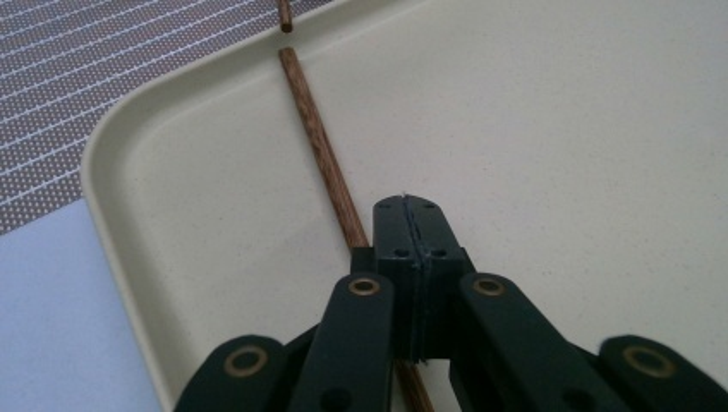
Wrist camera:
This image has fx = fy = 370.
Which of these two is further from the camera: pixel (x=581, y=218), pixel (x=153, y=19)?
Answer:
pixel (x=153, y=19)
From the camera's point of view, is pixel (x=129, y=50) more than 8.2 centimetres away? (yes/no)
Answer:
Yes.
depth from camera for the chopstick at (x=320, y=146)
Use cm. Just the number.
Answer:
13.3
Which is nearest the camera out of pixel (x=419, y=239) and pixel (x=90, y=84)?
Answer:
pixel (x=419, y=239)
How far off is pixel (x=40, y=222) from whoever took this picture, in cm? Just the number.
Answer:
12.5
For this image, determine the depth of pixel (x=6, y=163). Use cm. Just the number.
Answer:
13.5
